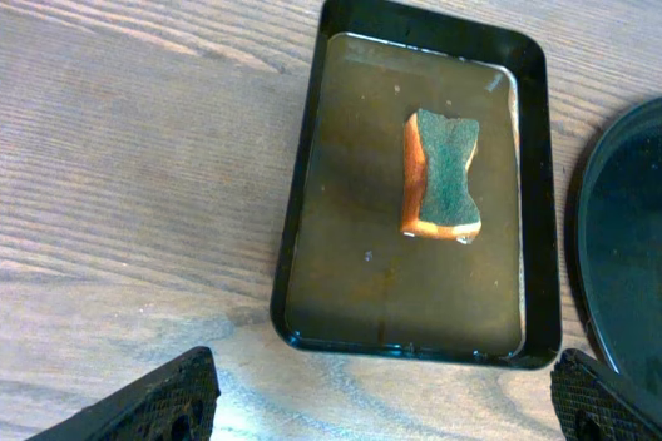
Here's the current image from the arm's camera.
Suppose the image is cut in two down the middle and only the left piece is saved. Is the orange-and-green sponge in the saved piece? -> no
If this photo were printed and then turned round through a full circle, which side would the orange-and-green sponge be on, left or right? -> right
